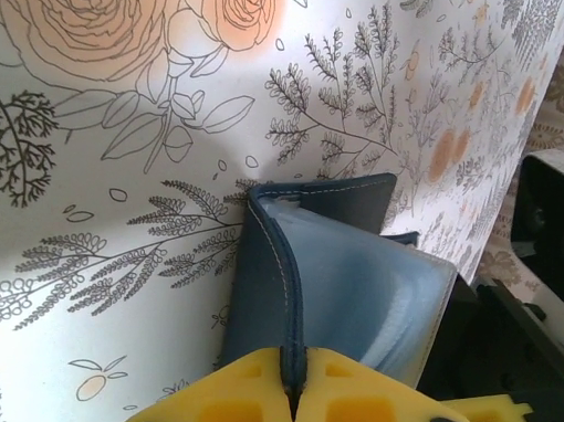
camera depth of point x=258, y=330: 13.8 cm
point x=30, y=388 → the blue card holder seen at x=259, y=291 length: 6.6 cm
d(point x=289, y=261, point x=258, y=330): 4.4 cm
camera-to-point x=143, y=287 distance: 12.3 cm
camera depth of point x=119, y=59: 9.3 cm
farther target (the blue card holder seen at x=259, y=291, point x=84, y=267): the blue card holder seen at x=259, y=291
